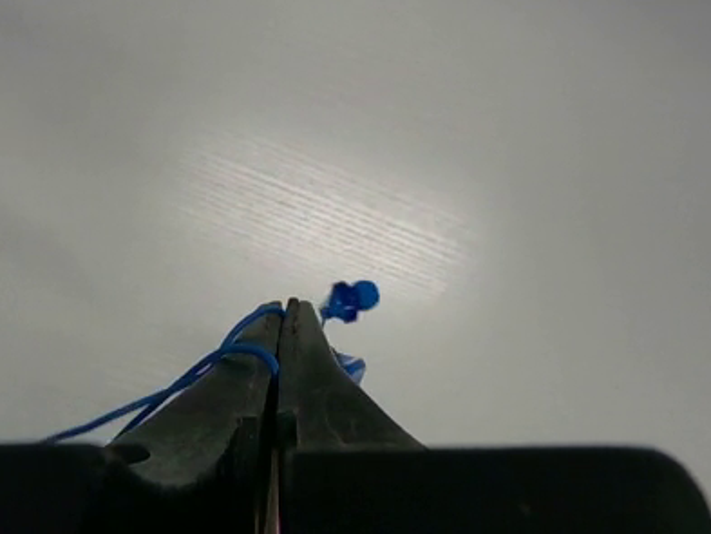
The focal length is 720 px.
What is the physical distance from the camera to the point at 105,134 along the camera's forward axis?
350mm

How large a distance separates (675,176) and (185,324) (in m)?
0.311

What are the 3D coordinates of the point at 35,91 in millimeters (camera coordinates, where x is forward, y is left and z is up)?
(342, 160, 87)

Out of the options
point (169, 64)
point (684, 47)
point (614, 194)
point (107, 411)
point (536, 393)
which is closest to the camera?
point (107, 411)

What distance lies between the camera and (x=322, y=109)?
38.7 cm

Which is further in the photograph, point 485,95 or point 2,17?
point 485,95

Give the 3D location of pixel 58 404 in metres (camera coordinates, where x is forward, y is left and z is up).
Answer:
(0.332, 0.140, -0.065)

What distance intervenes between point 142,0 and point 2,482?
375 mm

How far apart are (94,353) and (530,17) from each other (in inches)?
12.46

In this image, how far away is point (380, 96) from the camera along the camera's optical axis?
39.8 cm

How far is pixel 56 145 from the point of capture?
0.343 metres

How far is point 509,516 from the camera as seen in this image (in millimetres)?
33

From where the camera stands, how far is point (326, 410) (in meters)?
0.090

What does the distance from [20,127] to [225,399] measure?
0.979 feet

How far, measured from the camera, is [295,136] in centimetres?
38.0

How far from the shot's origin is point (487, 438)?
39.5 centimetres

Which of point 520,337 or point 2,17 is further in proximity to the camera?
point 520,337

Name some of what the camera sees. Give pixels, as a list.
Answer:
- blue cable [176,384]
